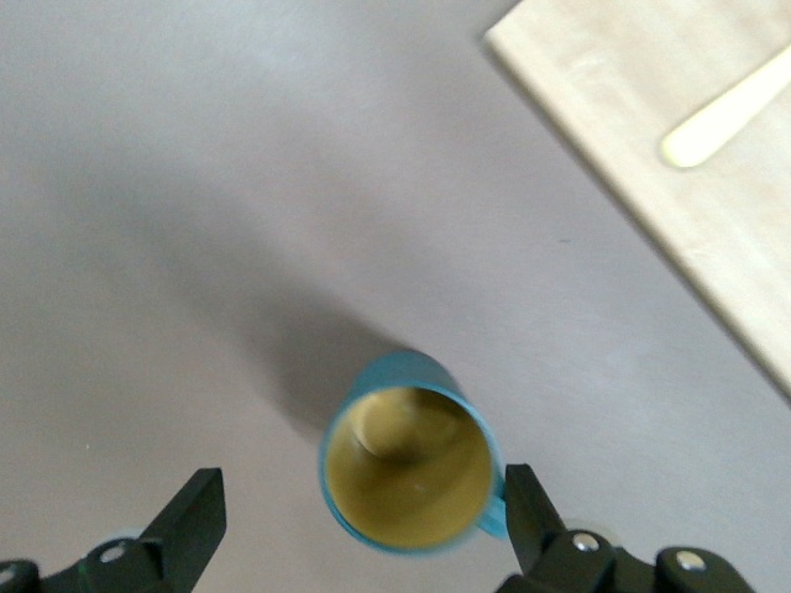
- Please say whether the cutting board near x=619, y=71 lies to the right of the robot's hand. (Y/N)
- Y
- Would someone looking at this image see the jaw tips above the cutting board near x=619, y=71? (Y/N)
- N
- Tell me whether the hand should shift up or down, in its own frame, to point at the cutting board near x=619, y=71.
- up
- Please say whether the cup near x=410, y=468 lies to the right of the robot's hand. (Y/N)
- Y
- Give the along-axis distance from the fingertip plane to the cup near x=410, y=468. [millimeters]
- 124 millimeters
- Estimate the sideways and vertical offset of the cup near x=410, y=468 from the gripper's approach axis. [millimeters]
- right: 20 millimeters / down: 60 millimeters
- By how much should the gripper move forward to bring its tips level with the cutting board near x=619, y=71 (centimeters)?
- 13.9 centimeters
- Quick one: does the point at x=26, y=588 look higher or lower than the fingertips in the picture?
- lower
